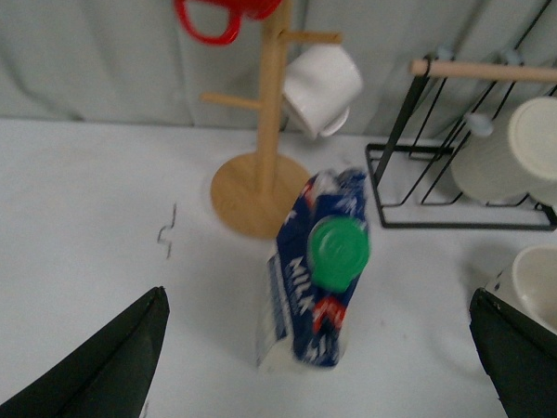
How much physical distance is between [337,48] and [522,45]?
0.220 meters

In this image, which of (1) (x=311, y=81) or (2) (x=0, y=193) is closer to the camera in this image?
(1) (x=311, y=81)

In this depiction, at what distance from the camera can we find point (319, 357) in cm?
22.4

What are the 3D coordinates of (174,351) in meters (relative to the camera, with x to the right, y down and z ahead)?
(-0.097, 0.132, 0.341)

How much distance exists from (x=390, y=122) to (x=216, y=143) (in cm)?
23.5

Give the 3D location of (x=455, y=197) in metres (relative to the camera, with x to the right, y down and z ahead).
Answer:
(0.223, -0.015, 0.465)

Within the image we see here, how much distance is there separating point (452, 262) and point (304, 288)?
24.1 centimetres

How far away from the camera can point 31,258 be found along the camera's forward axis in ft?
1.261

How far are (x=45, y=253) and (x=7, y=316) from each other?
0.230ft

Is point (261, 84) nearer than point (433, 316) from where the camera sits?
Yes

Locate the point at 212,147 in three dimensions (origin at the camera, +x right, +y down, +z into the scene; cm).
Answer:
(-8.9, -8.3, 49.7)

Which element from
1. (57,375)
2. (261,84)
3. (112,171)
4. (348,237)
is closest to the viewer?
(57,375)

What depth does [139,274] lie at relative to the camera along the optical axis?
38.3cm

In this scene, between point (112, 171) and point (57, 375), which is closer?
point (57, 375)

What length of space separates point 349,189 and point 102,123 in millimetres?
429

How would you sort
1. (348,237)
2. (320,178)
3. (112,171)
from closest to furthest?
(348,237), (320,178), (112,171)

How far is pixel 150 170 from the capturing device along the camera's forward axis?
466 millimetres

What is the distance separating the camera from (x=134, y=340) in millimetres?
80

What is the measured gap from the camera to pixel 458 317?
37.9 centimetres

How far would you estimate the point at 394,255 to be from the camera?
417mm

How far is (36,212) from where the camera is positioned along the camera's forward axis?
1.373ft

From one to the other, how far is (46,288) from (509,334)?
0.405m

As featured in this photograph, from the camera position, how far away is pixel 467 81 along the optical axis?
414 millimetres
